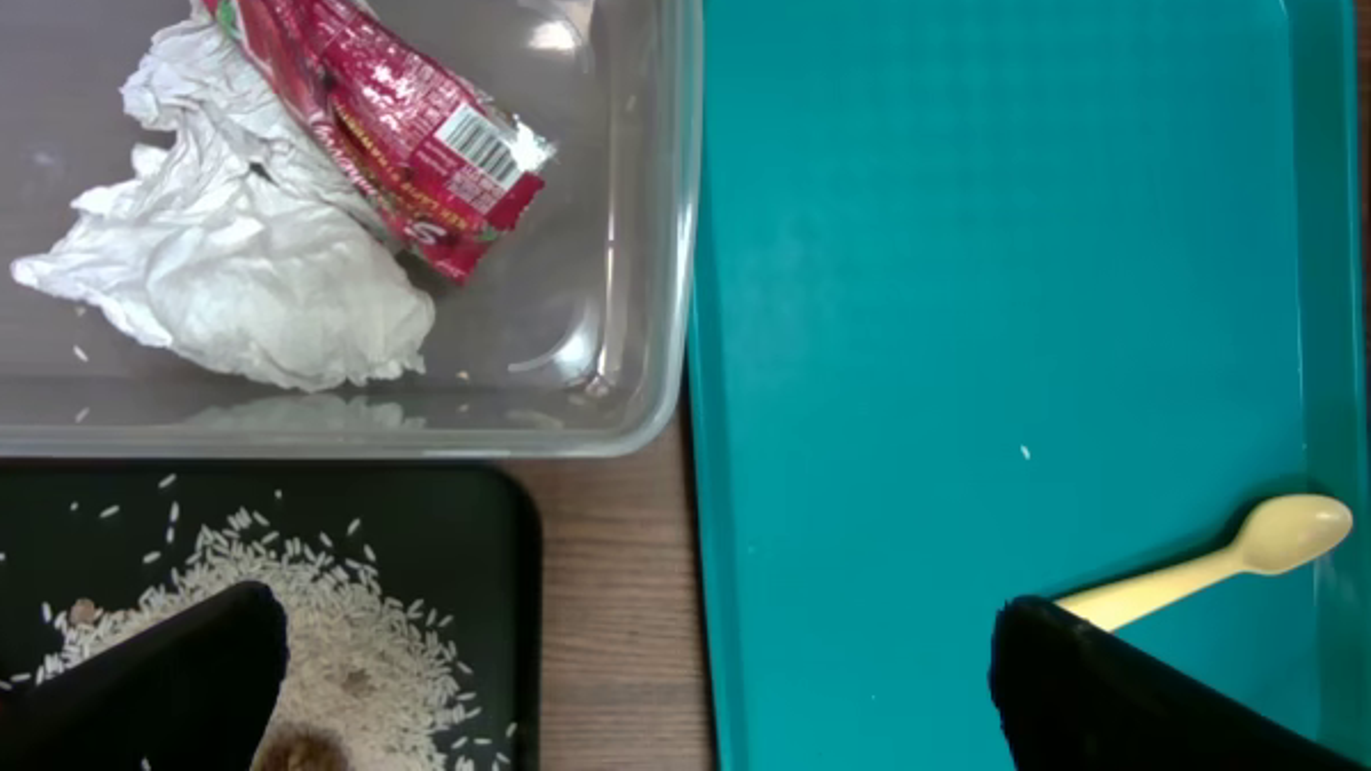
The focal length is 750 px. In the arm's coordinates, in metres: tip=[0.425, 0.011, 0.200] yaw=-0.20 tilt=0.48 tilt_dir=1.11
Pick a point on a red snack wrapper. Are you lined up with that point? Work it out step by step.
Red snack wrapper: at (442, 161)
Where the gripper would land: (569, 451)
Offset right in the picture ≈ -0.047 m
Offset up in the picture ≈ 0.106 m
Picture right, in the arm's axes = (cos(yaw), sin(yaw)) = (cos(-0.20), sin(-0.20)) = (0.980, -0.199)
Picture up, in the arm's axes = (-sin(yaw), cos(yaw)) = (0.199, 0.980)
Move = offset right × picture right + offset up × picture up = -0.047 × (0.980, -0.199) + 0.106 × (0.199, 0.980) = (-0.025, 0.113) m
New position = tip + move = (0.425, 0.011) + (-0.025, 0.113) = (0.400, 0.124) m
Length of the move = √((-0.025)² + 0.113²) = 0.116 m
Lined up (within 0.02 m)? 0.116 ≥ 0.02, so no
